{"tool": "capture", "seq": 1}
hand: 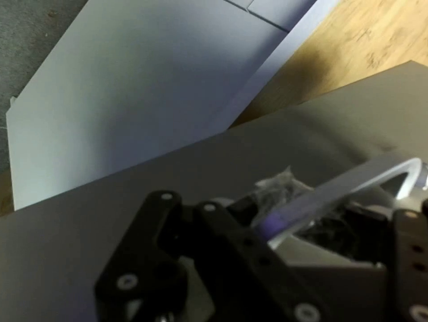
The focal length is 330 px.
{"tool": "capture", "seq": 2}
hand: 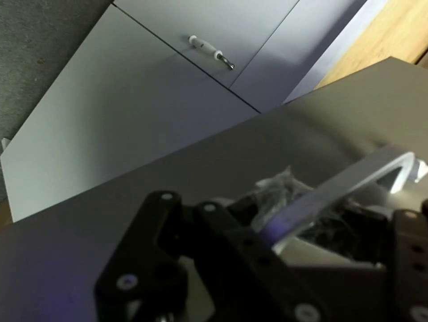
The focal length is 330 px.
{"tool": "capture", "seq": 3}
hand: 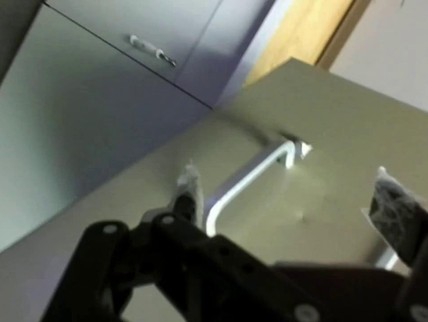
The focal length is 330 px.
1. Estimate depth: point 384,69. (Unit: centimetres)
59.6 cm
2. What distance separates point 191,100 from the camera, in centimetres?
60.9 cm
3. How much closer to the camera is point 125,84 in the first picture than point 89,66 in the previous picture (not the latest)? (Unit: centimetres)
24.0 cm
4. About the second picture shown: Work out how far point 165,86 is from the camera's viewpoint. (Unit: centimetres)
65.8 cm
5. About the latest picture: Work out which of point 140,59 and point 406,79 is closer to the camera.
point 406,79
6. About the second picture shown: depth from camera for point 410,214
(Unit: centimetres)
11.7 cm
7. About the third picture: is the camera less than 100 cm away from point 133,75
yes
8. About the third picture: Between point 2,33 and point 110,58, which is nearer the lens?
point 110,58
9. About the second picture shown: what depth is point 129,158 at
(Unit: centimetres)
66.1 cm
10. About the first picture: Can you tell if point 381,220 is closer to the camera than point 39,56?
yes
